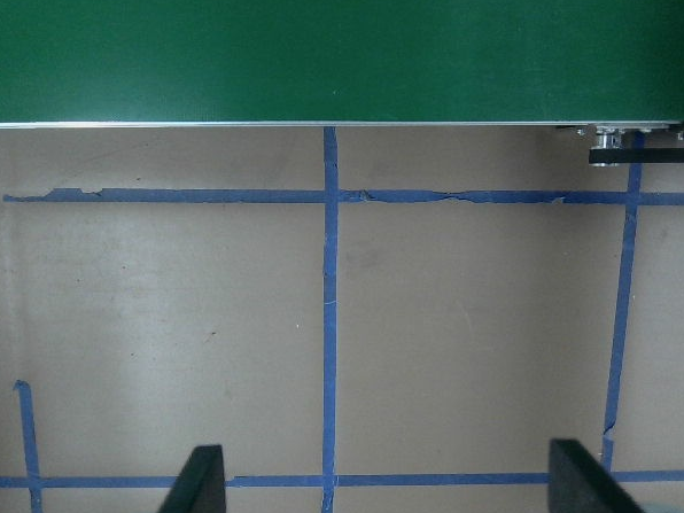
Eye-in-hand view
From the camera, how far is pixel 241,391? I need it in millimeters. Answer in a sentence.
Pixel 241,391 sits about 434 millimeters away.
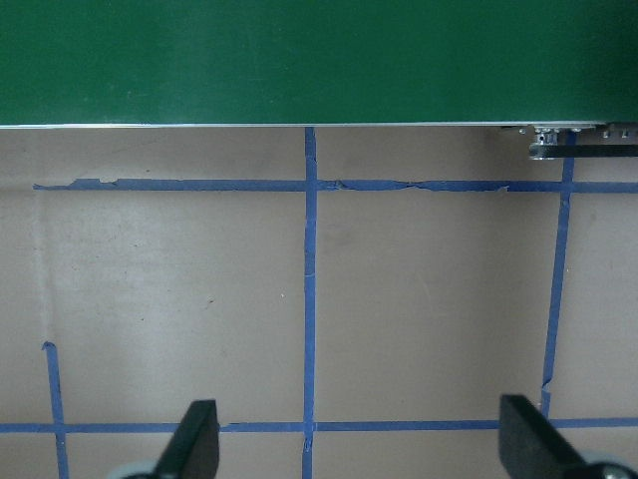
From the camera, how far is pixel 299,147? I need it in millimeters. Answer in a sentence.
Pixel 299,147 sits about 413 millimeters away.
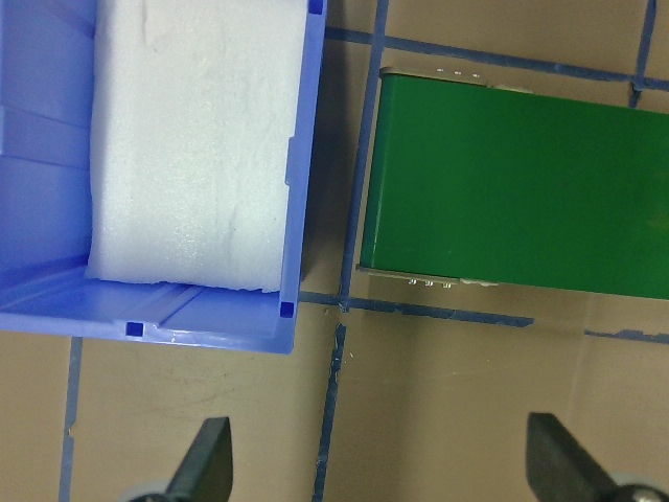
From the camera, how far is pixel 152,383? I need it in millimeters. Answer in a sentence.
Pixel 152,383 sits about 451 millimeters away.
